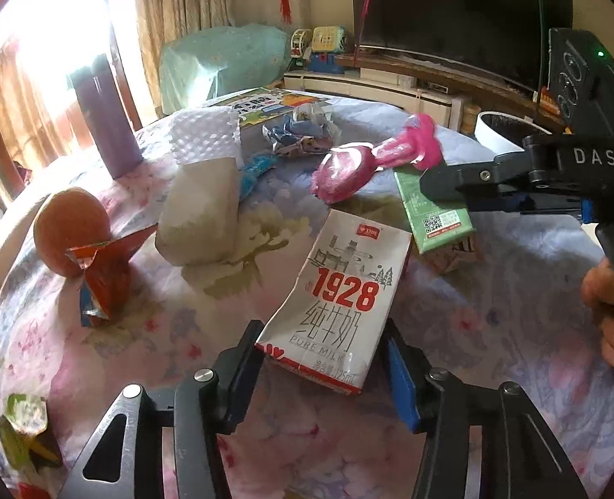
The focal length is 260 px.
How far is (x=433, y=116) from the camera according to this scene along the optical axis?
1.08 m

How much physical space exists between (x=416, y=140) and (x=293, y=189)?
0.13 meters

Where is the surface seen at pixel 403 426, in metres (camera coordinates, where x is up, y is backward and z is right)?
(-0.092, -0.107, 0.049)

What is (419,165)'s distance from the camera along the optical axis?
0.15 m

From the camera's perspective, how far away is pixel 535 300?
0.14 m

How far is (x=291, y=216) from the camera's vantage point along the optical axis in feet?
0.73

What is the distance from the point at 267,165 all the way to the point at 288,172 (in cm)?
2.5

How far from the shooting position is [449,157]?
260 mm

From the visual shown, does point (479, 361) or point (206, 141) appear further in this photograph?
point (206, 141)

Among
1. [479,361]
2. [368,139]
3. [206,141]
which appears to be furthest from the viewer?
[368,139]

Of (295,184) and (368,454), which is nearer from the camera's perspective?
(368,454)

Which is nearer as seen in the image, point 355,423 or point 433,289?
point 355,423

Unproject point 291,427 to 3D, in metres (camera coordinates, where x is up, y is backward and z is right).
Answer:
(-0.092, -0.114, -0.009)

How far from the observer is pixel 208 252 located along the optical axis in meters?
0.18

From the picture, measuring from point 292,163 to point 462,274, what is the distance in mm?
210

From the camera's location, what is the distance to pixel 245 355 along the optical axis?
9.0cm

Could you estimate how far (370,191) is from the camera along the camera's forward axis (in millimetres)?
233

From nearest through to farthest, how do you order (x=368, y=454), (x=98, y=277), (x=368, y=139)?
(x=368, y=454)
(x=98, y=277)
(x=368, y=139)

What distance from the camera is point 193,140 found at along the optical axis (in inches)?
8.02

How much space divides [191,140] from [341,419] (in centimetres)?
23.8

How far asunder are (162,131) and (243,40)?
1.61 meters

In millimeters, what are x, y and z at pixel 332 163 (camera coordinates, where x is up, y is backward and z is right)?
(68, -201, 19)

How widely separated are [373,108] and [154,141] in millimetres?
417
